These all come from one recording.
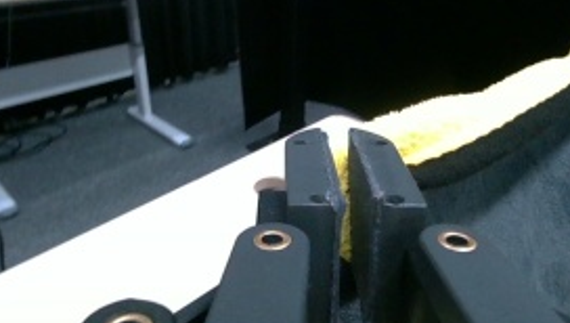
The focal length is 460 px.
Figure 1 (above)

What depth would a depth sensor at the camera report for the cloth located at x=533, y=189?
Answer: 0.172 meters, roughly.
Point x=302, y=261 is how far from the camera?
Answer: It's roughly 0.070 meters from the lens.
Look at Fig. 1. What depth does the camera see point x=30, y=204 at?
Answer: Depth: 1.764 meters.
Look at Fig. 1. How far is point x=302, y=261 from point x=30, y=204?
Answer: 1.960 meters or so.
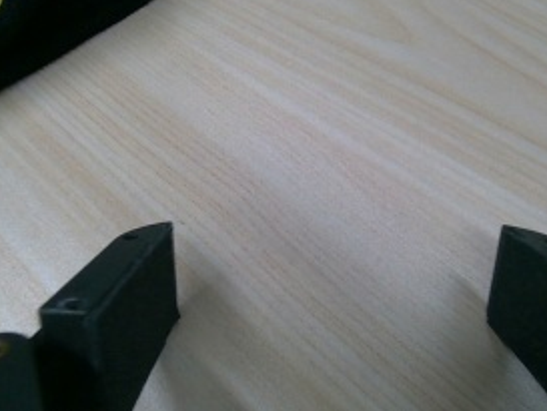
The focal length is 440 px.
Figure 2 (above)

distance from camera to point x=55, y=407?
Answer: Roughly 0.062 meters.
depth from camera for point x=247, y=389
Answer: Depth: 0.095 meters.
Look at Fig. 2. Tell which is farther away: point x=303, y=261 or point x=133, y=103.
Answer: My answer is point x=133, y=103.
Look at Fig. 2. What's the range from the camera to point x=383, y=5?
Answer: Point x=383, y=5 sits about 0.156 meters away.
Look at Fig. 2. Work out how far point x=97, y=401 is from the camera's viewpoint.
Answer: I'd say 0.061 meters.
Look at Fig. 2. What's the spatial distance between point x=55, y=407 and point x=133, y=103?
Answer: Estimated: 0.097 meters.
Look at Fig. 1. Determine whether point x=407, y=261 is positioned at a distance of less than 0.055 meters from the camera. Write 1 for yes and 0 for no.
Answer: 0
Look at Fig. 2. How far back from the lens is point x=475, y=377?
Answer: 0.095 meters.
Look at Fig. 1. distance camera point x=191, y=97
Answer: 2.689 meters or so.
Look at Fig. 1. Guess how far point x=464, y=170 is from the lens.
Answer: Maybe 0.136 meters.
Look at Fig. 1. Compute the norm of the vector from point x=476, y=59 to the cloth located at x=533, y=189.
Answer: It's about 1.143 meters.
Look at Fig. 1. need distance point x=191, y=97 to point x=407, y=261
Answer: approx 2.700 meters
